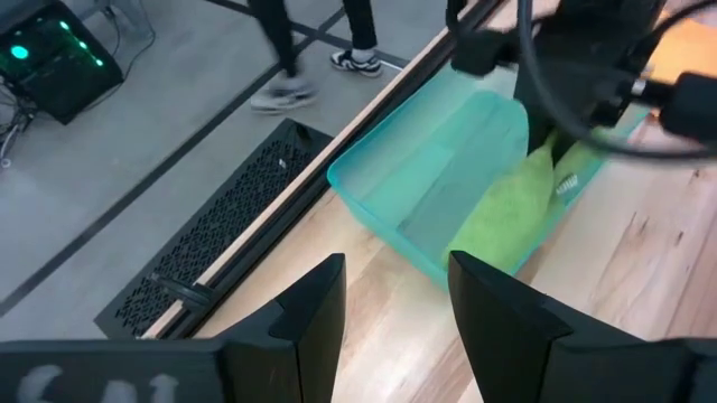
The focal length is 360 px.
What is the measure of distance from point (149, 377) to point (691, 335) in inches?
14.30

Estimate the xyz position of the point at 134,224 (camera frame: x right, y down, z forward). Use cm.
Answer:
(-92.6, 7.8, 147.1)

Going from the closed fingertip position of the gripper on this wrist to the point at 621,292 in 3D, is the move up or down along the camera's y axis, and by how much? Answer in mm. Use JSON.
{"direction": "down", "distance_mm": 52}

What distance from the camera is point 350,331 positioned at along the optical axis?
31.7 cm

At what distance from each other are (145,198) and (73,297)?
44.8 cm

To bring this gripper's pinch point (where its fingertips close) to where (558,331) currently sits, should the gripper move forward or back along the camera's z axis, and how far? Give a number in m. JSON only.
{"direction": "back", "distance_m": 0.050}

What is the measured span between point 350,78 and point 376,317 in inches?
61.14

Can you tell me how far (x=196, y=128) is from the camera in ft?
5.638

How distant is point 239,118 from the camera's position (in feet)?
5.583

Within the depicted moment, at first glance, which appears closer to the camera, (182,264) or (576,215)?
(576,215)

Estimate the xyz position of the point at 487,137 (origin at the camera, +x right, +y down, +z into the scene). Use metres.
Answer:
(0.139, -0.075, 0.399)

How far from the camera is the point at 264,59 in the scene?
1.919 m

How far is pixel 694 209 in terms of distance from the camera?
1.042ft

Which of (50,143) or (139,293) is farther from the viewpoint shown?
(50,143)

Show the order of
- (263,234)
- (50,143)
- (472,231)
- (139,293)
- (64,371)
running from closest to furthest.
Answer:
(64,371), (472,231), (263,234), (139,293), (50,143)

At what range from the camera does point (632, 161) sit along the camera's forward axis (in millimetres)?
354

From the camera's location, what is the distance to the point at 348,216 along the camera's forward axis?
38.2 cm

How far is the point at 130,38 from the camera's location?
7.580ft

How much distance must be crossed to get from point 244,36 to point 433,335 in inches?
86.98

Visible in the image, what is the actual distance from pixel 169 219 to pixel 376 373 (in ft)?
4.579

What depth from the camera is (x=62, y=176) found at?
5.629 feet

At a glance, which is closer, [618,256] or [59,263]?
[618,256]

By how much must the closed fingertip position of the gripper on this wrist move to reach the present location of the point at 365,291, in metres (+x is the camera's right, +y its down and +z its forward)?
(-0.006, 0.060, 0.225)

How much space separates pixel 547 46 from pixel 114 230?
1.696m

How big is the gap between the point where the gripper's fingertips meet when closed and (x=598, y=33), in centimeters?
20.1

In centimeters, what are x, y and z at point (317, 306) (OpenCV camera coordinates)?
(-0.9, 2.0, 7.0)

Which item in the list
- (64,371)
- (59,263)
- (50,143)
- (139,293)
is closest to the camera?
(64,371)
